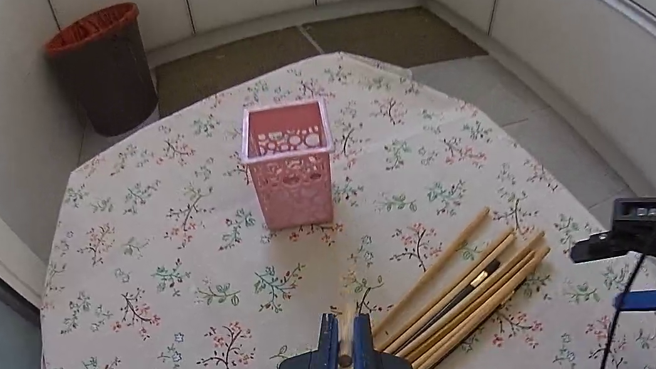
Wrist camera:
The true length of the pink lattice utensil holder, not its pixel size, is twelve centimetres.
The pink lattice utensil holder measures seven centimetres across.
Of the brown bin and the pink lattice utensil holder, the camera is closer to the pink lattice utensil holder.
